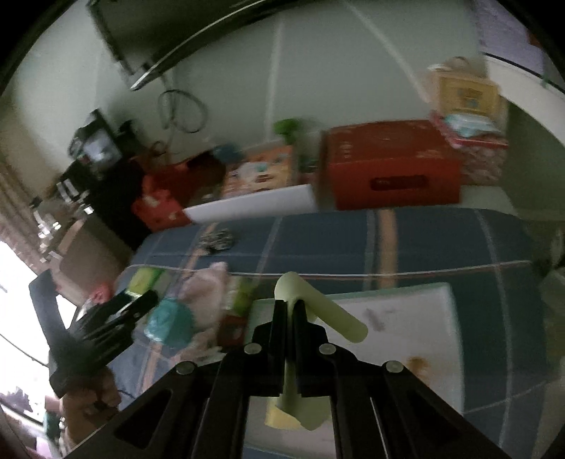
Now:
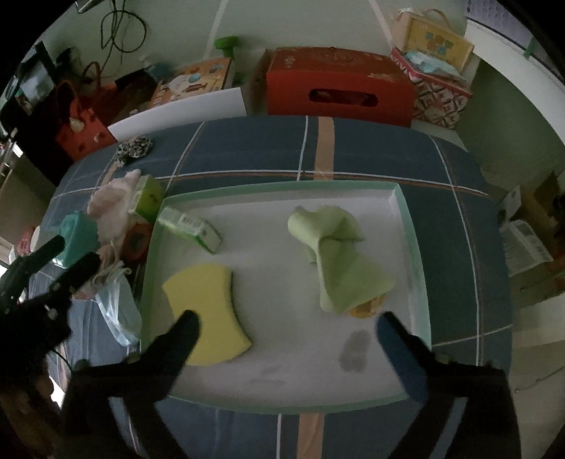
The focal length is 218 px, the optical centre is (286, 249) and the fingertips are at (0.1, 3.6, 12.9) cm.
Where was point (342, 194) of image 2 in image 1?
[404, 299]
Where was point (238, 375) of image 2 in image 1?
[311, 435]
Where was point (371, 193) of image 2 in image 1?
[427, 293]
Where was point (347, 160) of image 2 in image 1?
[408, 258]
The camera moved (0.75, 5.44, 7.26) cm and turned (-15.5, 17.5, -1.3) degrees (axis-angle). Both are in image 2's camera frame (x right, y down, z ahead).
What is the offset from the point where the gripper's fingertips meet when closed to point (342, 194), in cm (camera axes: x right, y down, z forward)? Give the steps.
Same point in image 1: (404, 299)
Lens distortion: too large to triangulate
Estimated depth ≈ 24.7 cm
Right of the camera ≈ 6.7 cm
Down from the camera ≈ -6.6 cm
Offset = (right, down, depth) − fingertips = (6.7, -6.6, 24.7) − (0.1, 3.6, 12.9) = (6.6, -10.2, 11.8) cm
Would the fingertips close on that exact spot? no
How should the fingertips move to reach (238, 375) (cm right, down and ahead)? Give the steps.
Same point in image 1: (311, 435)
Lens distortion: too large to triangulate
Estimated depth ≈ 19.2 cm
Right of the camera ≈ -4.9 cm
Down from the camera ≈ 13.0 cm
Offset = (right, down, depth) − fingertips = (-4.9, 13.0, 19.2) − (0.1, 3.6, 12.9) = (-5.0, 9.4, 6.3) cm
Would the fingertips close on that exact spot? no
